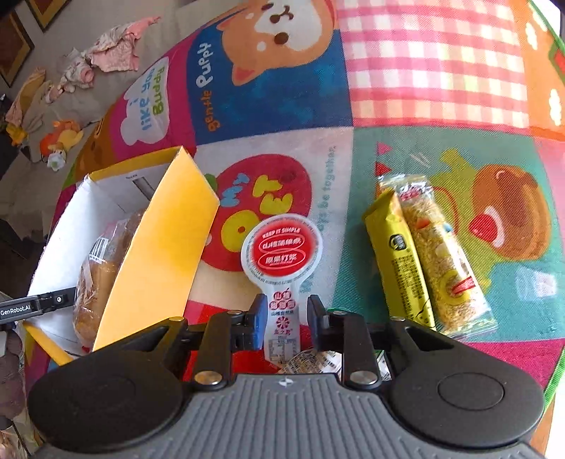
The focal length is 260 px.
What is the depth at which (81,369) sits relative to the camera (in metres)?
0.047

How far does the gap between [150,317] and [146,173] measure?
5.44 inches

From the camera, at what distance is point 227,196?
261mm

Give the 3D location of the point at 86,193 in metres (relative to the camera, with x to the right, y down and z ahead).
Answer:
(-0.233, -0.052, 0.239)

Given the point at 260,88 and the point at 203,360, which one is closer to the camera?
the point at 203,360

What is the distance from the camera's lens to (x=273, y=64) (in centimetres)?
23.9

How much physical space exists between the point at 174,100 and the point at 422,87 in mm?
303

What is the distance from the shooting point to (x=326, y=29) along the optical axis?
203mm

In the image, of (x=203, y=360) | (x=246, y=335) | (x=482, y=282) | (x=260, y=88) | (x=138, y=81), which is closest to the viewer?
(x=203, y=360)

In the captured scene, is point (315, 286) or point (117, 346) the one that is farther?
point (315, 286)

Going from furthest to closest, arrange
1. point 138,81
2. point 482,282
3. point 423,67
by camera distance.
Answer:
point 138,81
point 423,67
point 482,282

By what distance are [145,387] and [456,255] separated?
0.171 metres

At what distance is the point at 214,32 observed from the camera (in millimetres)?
255

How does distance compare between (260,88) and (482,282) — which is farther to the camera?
(260,88)

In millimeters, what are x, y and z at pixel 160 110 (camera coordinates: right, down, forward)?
(-179, -182, 313)

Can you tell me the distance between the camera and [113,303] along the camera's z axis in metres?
0.133

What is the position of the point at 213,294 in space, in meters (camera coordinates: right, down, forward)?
(-0.059, 0.046, 0.206)

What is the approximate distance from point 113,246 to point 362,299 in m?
0.197

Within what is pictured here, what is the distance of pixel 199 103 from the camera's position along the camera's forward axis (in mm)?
289

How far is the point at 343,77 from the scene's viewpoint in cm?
22.1

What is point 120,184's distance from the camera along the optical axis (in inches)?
9.54

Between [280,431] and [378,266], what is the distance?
0.142m
